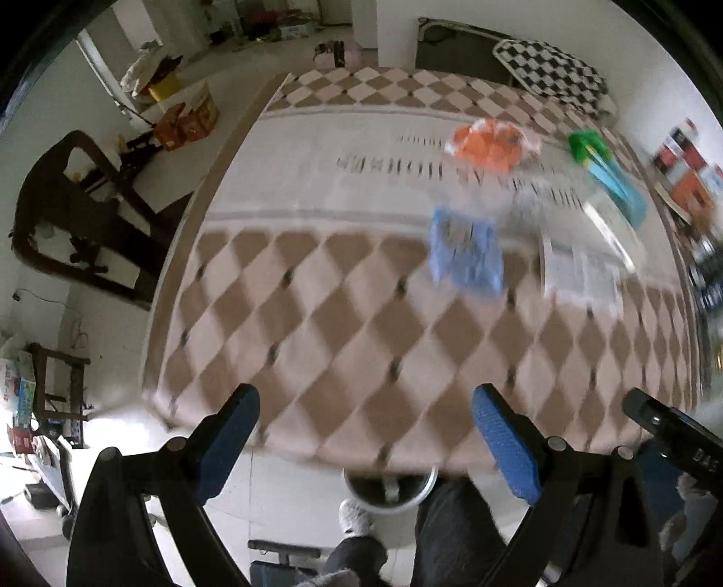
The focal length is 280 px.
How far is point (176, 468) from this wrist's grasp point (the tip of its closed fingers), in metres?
0.091

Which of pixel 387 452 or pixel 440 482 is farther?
pixel 440 482

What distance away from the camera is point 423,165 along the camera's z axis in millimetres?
303

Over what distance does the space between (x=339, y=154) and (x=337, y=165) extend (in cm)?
2.2

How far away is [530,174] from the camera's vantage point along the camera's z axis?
29.8 cm

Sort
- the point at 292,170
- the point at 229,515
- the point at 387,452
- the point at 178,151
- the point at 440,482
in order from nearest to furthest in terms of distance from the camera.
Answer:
the point at 387,452
the point at 292,170
the point at 440,482
the point at 229,515
the point at 178,151

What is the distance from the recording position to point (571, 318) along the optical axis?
23.9 centimetres

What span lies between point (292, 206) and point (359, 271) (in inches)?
4.55

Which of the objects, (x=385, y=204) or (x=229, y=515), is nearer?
(x=385, y=204)

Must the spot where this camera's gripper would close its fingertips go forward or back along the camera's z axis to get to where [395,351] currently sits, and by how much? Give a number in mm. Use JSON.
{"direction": "forward", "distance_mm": 113}

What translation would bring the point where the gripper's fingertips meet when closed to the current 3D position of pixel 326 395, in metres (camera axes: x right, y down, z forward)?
(-0.029, 0.040, 0.106)

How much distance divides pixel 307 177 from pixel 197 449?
1.034ft

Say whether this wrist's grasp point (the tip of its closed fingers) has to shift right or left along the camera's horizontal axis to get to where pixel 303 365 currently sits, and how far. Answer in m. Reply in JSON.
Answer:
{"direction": "left", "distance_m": 0.050}

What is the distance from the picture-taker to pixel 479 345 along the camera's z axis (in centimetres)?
24.0

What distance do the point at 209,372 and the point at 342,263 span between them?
17.6cm

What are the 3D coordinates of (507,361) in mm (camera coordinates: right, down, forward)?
(142, 47, 234)

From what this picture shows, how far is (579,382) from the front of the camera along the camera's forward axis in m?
0.219

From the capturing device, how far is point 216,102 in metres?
1.570

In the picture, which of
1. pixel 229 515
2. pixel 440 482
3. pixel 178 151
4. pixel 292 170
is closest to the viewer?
pixel 292 170

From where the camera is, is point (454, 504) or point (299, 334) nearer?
point (299, 334)

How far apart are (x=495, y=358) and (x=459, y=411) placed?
60 millimetres

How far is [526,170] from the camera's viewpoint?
30.0cm

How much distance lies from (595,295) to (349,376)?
30.2cm

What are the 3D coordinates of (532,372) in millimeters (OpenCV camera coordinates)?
(170, 60, 228)

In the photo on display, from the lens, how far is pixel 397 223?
28.0cm

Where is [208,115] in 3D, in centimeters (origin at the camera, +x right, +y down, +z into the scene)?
(-104.7, -136.6, 135.0)

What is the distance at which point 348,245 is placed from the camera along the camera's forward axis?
276 millimetres
